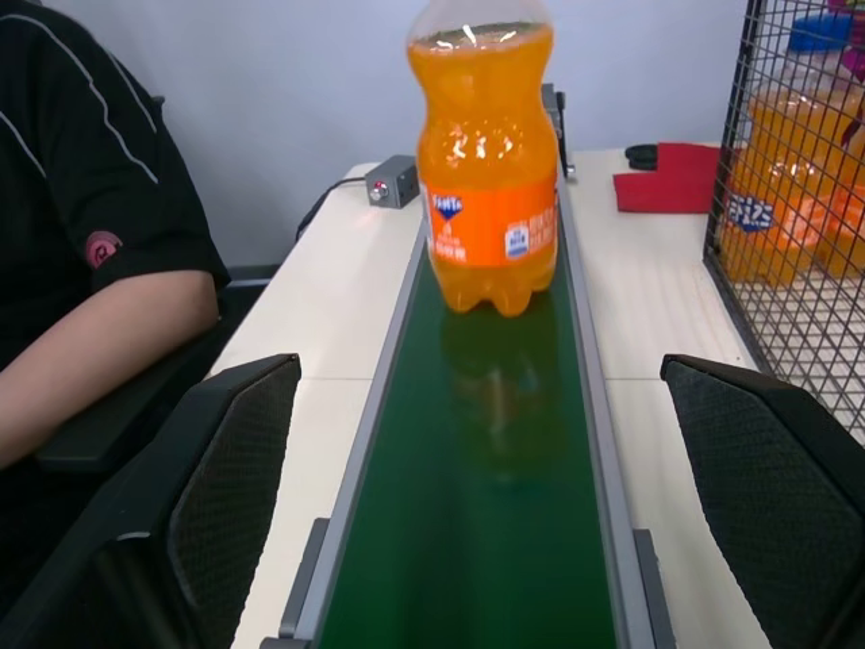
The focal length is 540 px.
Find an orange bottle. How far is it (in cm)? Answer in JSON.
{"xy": [479, 53], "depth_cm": 20.2}
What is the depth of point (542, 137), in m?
0.223
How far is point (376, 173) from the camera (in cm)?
56.1
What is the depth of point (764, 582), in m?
0.072
